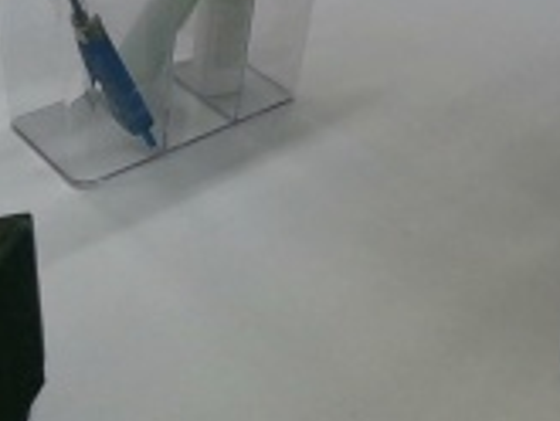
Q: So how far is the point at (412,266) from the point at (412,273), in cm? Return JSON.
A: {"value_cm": 0.3}
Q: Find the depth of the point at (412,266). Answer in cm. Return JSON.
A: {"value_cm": 28.9}
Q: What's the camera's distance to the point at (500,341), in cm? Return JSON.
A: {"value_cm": 26.6}
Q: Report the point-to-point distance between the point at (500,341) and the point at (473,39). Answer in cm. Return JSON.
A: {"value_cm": 23.8}
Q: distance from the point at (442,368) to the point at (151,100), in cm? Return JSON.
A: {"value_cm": 15.0}
